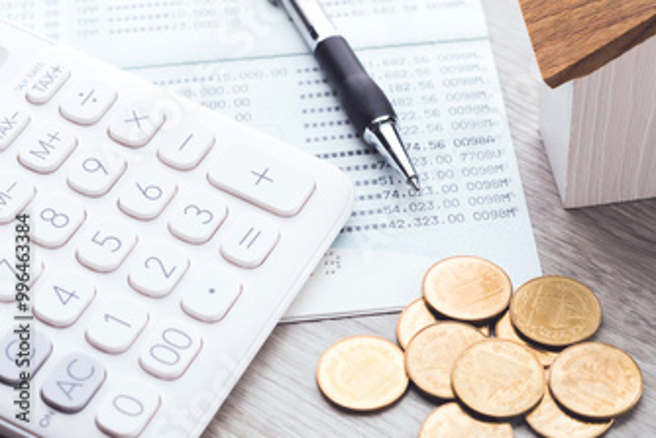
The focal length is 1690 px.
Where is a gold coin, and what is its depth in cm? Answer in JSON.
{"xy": [499, 378], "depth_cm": 43.6}
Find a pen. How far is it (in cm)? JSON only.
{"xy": [313, 24], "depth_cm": 52.5}
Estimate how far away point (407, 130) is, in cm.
50.2
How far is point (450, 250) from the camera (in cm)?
47.1
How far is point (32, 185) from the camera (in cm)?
45.9
